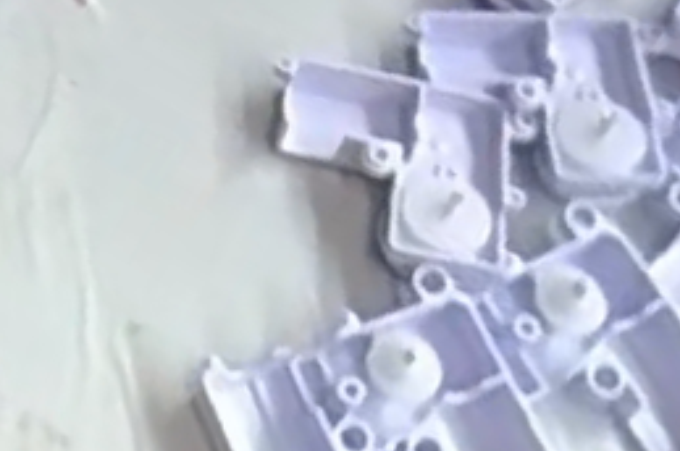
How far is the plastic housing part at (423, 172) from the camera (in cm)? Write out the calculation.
Opposite edges: (276, 146), (509, 146)
Physical size ≈ 4.6 cm
Size in pixels = 509 - 276 = 233 px
Focal length ≈ 1490 px
Distance from the camera = focal length * physical size / size in pixels = 1490 * 4.6 / 233 = 29.4 cm
